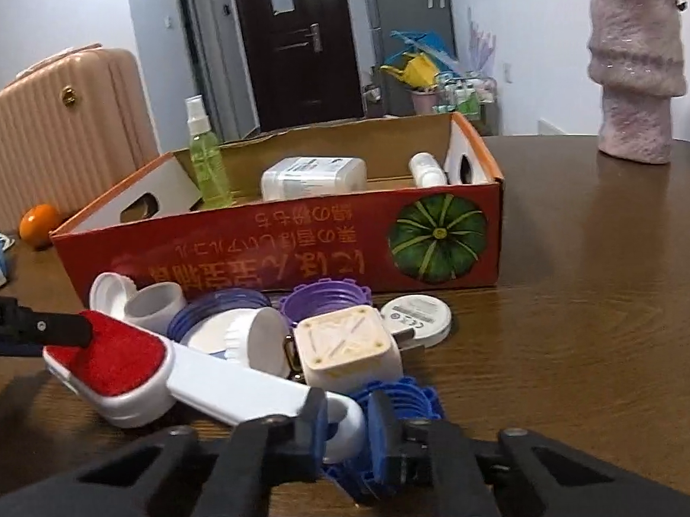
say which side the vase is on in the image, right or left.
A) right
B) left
A
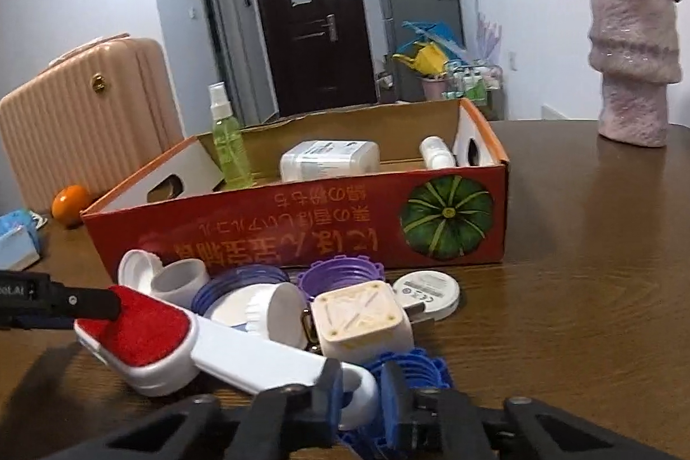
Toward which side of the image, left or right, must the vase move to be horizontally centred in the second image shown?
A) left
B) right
A
